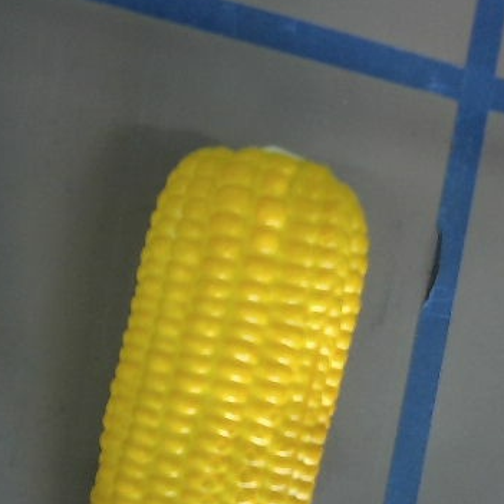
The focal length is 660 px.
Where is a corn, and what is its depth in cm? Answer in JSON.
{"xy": [246, 306], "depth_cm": 13.4}
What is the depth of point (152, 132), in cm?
17.5
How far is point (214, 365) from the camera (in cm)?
13.4
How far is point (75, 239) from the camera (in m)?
0.17
